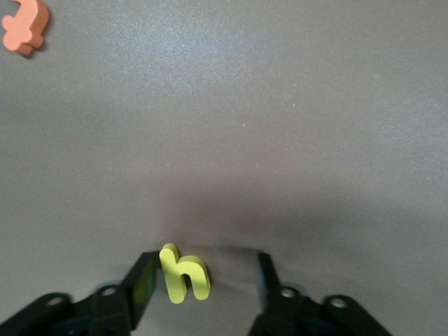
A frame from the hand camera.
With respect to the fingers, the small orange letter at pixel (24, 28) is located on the left.
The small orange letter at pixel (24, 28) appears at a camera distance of 14 cm.
